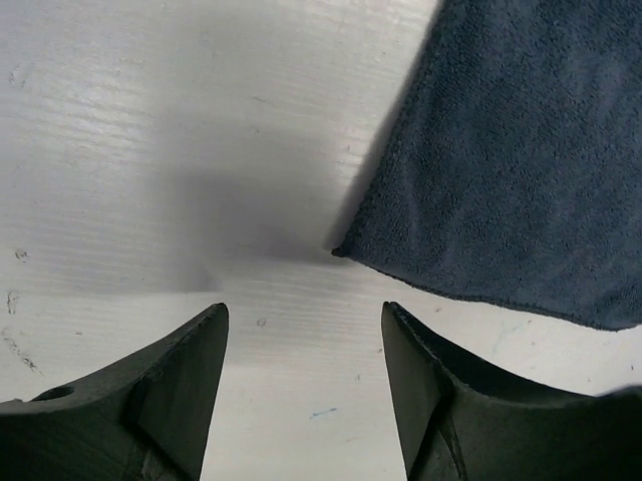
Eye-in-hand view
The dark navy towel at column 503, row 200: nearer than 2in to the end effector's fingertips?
no
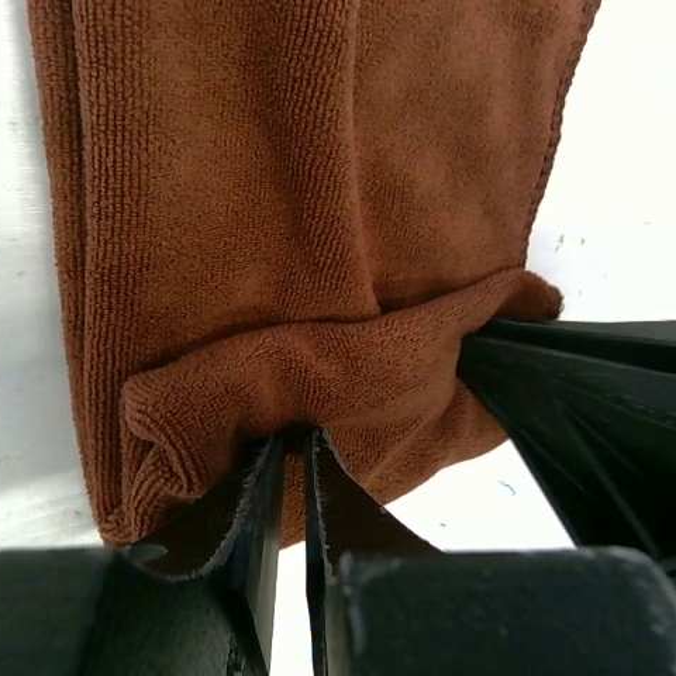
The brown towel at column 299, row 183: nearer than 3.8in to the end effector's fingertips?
yes
